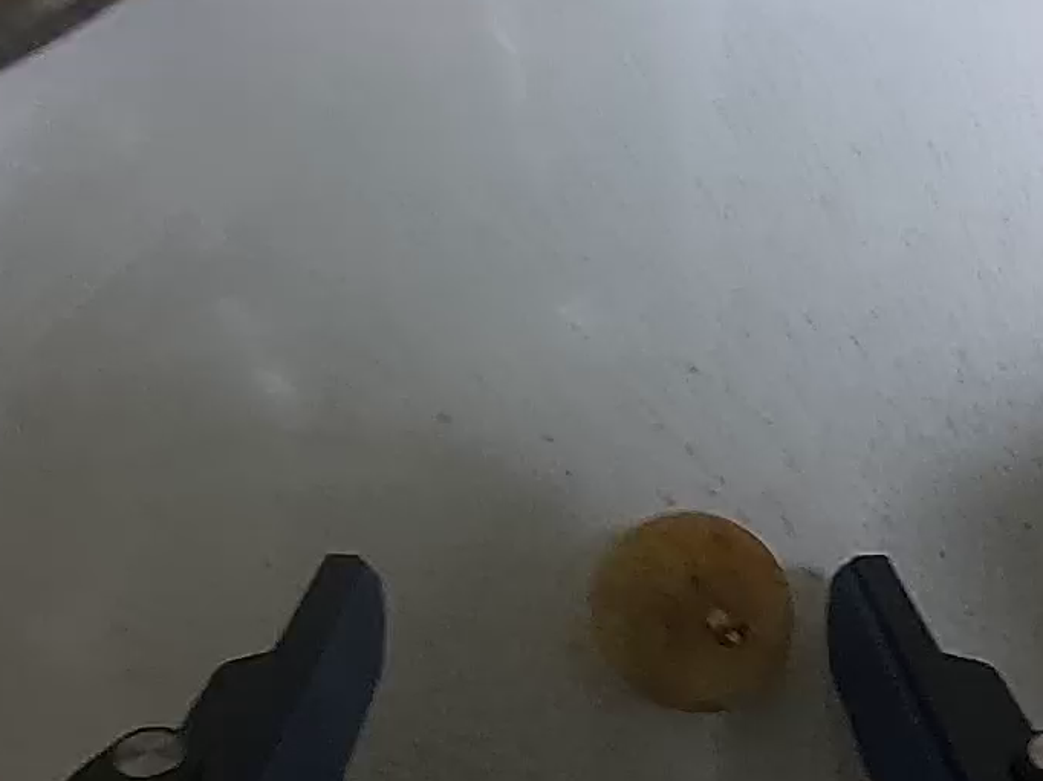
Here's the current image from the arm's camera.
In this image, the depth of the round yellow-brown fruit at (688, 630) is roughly 11 centimeters.
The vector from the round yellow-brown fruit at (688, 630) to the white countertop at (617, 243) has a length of 9 centimeters.
